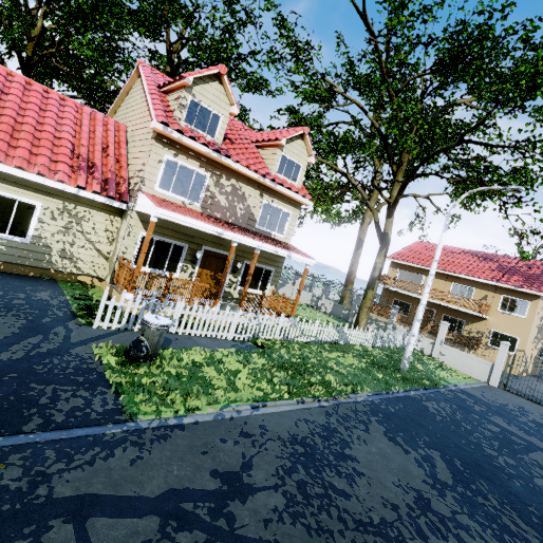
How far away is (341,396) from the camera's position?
9810 millimetres

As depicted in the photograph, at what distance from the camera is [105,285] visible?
491 inches

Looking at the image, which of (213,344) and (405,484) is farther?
(213,344)

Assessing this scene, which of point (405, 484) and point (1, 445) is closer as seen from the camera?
point (1, 445)

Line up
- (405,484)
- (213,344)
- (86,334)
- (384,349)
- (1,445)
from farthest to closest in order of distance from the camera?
(384,349) → (213,344) → (86,334) → (405,484) → (1,445)

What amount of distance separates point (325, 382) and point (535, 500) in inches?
201

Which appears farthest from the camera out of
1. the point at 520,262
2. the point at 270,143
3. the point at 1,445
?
the point at 520,262

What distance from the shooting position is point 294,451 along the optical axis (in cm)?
633

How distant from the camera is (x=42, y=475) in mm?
4163

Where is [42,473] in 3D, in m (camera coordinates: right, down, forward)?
(-2.70, 2.38, 4.19)

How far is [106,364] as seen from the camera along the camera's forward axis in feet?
23.0

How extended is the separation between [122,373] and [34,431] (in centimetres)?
223

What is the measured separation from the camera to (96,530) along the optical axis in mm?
3706

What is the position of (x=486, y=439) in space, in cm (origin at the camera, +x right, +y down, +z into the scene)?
(622, 483, 1005)

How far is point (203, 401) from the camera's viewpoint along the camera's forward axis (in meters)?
7.10

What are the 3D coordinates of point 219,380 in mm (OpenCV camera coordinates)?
(-1207, 2500, 8013)

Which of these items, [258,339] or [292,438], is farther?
[258,339]

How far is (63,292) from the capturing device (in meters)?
10.8

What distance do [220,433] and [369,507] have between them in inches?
104

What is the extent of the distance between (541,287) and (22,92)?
34.1 metres

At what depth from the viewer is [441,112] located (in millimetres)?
20824

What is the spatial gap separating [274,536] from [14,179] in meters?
11.8

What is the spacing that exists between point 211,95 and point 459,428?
46.7ft
